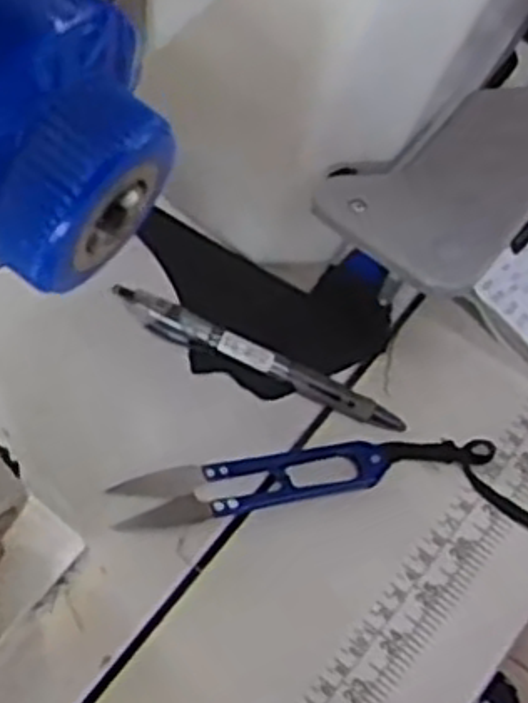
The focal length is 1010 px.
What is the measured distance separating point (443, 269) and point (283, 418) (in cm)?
10.9

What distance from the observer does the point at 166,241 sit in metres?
0.482

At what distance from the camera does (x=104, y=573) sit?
42.1 centimetres

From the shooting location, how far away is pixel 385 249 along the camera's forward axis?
0.395m

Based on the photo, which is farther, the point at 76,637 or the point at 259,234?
the point at 259,234

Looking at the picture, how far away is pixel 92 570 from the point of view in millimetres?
420

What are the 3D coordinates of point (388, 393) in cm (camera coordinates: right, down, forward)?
(5.7, 2.0, 47.8)

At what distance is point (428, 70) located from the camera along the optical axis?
35.1 centimetres

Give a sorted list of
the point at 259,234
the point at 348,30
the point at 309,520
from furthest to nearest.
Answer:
the point at 259,234
the point at 309,520
the point at 348,30

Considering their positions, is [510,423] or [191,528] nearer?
[191,528]

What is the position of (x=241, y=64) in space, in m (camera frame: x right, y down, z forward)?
(-0.009, -0.106, 0.375)

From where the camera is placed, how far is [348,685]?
0.413 metres

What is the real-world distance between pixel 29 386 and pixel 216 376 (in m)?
0.086

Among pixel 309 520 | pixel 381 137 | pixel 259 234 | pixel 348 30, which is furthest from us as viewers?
pixel 259 234

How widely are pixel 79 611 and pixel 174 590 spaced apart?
41 millimetres

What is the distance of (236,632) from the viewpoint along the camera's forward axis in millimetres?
417

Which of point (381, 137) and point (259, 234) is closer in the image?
point (381, 137)

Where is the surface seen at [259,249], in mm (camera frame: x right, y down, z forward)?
(-3, -49, 491)

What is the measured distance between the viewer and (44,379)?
44.3 centimetres

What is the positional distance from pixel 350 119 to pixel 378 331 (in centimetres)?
14.3

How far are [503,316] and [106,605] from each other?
22.8 cm

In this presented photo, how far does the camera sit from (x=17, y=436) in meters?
0.437

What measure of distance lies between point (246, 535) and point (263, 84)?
18.5 cm
